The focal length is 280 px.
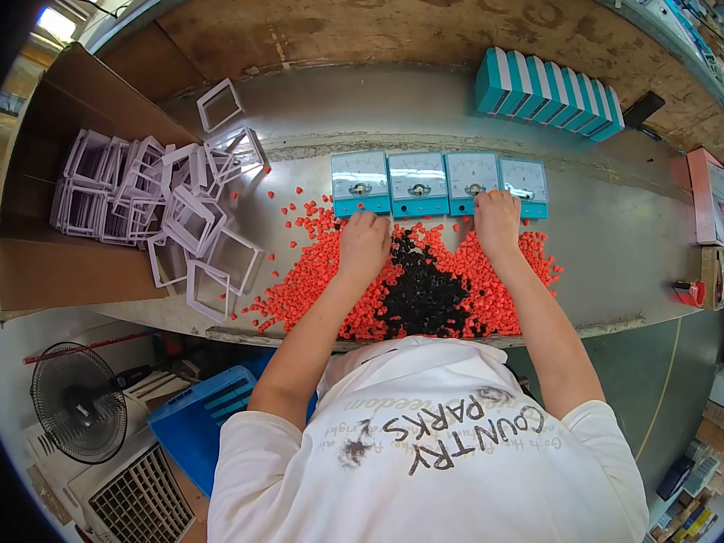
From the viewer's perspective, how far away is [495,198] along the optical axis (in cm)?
38.8

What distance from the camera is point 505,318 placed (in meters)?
0.472

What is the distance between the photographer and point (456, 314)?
1.582 ft

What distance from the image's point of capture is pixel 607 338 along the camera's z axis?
108.3 centimetres

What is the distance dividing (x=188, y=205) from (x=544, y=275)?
2.368 ft

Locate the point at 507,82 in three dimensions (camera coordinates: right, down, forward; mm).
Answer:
(258, -348, 369)

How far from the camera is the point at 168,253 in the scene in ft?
1.929

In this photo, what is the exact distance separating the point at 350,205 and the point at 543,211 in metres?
0.366

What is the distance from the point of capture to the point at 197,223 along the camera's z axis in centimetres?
58.8

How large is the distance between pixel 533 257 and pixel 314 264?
0.420 m

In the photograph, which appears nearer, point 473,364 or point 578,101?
point 473,364

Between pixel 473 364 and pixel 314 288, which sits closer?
pixel 473 364

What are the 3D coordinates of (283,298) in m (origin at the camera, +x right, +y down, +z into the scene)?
(-0.151, 0.052, 0.520)

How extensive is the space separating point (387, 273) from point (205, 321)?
1.391 ft

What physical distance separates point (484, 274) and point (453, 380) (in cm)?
26.6

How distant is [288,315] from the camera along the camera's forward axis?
517 mm

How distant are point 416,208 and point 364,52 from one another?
367 millimetres

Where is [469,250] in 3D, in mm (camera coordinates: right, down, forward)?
(194, -38, 477)

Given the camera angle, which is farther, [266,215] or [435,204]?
[266,215]

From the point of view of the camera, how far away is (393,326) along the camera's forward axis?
0.499 meters

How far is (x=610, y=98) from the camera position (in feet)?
1.105
